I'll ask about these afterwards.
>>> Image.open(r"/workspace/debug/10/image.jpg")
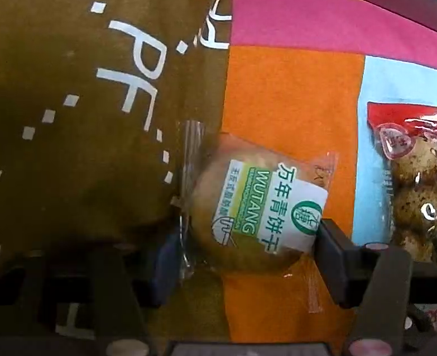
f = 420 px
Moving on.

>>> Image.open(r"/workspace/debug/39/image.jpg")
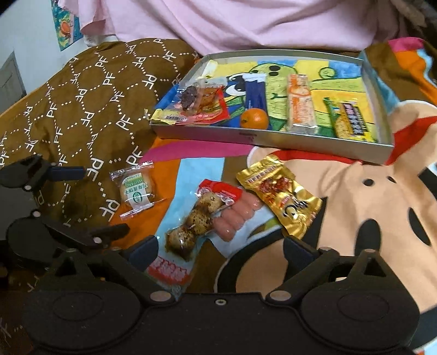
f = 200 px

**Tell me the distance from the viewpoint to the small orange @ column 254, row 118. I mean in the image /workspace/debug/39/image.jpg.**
23.4 cm

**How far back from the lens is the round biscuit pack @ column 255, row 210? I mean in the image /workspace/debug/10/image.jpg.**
14.1 cm

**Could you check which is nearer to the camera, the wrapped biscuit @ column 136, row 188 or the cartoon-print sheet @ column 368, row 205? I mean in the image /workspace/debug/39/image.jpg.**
the cartoon-print sheet

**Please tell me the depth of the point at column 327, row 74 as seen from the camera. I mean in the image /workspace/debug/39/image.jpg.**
30.5 cm

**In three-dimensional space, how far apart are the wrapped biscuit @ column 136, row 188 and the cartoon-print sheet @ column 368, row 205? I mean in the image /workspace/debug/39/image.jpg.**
27.5 cm

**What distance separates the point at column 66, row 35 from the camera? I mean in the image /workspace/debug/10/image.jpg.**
12.7 cm

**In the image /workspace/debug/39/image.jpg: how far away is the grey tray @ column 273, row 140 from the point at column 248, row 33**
34.3 cm

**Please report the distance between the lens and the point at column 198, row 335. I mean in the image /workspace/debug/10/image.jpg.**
14.3 cm

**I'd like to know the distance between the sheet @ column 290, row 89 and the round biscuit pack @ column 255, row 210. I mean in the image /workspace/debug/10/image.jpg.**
8.0 cm

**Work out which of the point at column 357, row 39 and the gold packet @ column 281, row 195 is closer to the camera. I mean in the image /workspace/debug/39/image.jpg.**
the gold packet @ column 281, row 195

